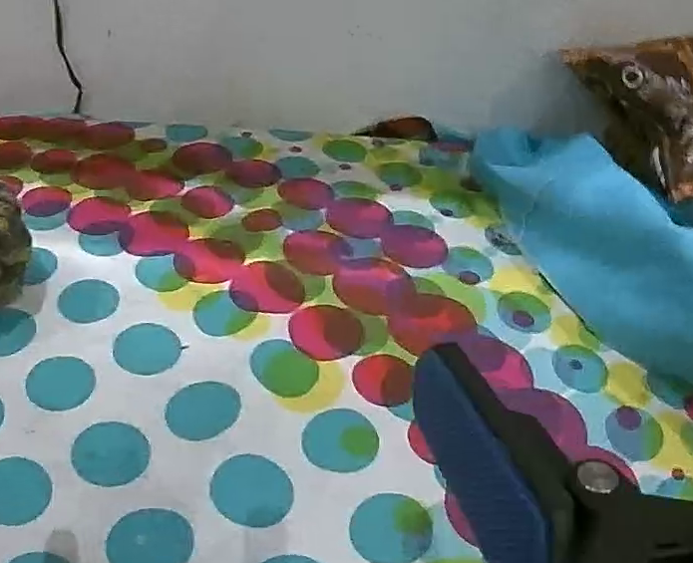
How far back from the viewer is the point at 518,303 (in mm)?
241

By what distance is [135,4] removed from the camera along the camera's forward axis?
0.925ft

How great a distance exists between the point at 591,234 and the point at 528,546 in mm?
179

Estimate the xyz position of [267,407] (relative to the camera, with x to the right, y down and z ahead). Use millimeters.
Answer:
(-23, 39, 189)

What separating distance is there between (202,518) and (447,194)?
194mm

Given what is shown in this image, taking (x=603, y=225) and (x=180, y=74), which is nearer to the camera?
(x=603, y=225)

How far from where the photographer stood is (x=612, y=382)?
21.2cm

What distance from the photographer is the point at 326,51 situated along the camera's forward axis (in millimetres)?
308

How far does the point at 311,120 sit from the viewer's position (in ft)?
1.091

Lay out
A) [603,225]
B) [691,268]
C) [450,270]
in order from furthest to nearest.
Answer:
[450,270]
[603,225]
[691,268]

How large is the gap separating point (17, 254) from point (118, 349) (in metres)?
0.048

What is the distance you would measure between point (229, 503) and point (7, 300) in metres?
0.116

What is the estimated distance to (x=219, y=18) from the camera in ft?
0.957

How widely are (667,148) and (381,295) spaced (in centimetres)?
14.1

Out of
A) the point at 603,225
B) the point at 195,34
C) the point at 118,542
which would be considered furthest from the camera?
the point at 195,34

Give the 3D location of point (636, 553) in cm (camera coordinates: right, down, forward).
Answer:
(3.9, 3.5, 6.8)

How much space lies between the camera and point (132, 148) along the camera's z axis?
296 mm

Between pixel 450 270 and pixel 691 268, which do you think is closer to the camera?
pixel 691 268

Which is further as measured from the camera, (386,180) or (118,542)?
(386,180)

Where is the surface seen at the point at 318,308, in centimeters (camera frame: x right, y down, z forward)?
(-1.0, 1.0, 22.6)

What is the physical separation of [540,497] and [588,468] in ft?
0.035

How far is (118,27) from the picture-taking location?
0.290 metres

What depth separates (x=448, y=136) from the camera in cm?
34.1
